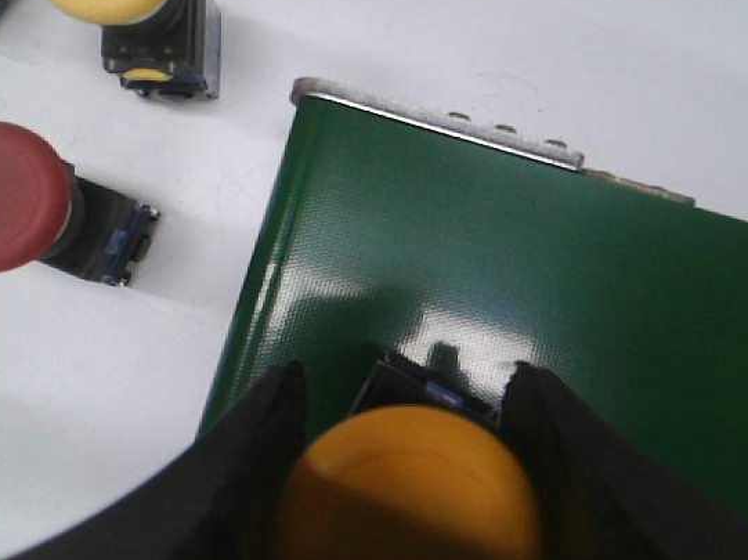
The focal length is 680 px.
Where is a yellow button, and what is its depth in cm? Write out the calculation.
Location: (412, 512)
Edge pixels: (279, 512), (537, 512)
Span in pixels = 537 - 279 = 258 px
True span ≈ 3.8 cm
Depth = focal length × true span / span in pixels = 680 × 3.8 / 258 = 10.0 cm
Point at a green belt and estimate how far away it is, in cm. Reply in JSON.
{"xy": [585, 317], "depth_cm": 18.0}
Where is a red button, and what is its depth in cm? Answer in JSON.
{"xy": [11, 212], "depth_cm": 16.9}
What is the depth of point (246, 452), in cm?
9.4
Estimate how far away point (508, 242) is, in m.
0.181
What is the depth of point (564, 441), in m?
0.100
